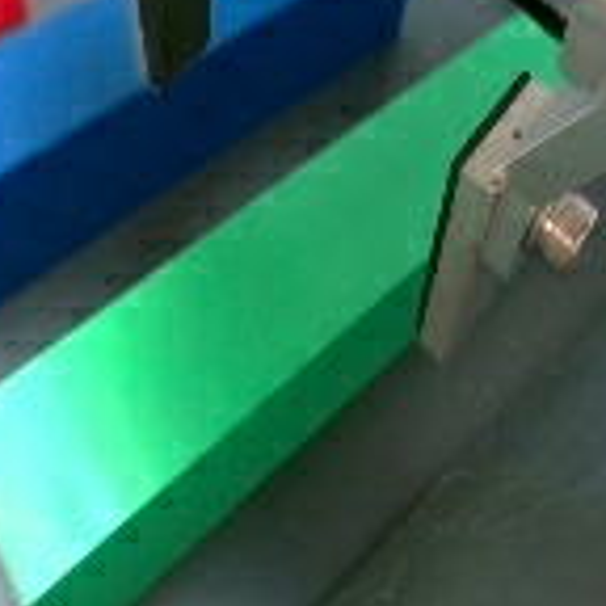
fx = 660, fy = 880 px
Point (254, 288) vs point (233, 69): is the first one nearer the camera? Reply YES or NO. YES
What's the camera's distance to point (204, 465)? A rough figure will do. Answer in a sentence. Point (204, 465) lies at roughly 14 cm from the camera.
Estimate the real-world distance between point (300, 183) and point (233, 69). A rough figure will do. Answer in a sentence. The actual distance between point (300, 183) and point (233, 69) is close to 5 cm.
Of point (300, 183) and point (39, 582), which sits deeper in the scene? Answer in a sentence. Of point (300, 183) and point (39, 582), the camera is farther from point (300, 183).
